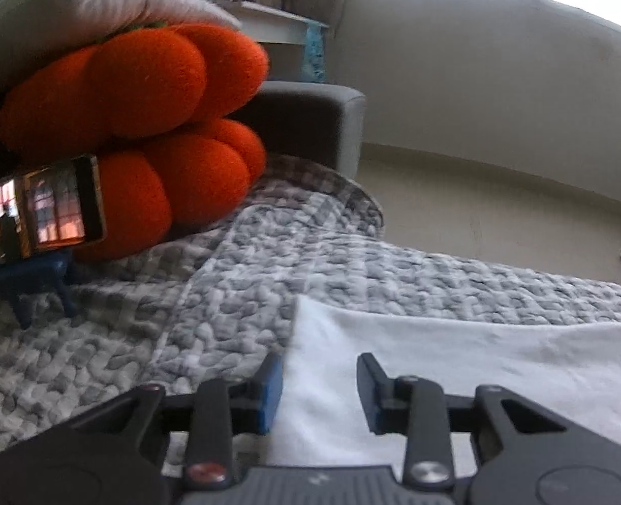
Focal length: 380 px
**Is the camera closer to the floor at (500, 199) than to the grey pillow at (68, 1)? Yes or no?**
No.

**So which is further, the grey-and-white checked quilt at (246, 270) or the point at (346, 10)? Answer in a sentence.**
I think the point at (346, 10).

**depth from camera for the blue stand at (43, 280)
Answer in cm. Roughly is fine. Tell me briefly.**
About 26 cm from the camera.

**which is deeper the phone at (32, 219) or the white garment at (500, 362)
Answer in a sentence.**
It would be the phone.

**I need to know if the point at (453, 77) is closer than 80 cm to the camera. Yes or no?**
No.

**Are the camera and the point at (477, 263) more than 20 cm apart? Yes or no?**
Yes.

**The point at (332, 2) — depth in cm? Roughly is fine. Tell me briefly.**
Roughly 160 cm from the viewpoint.

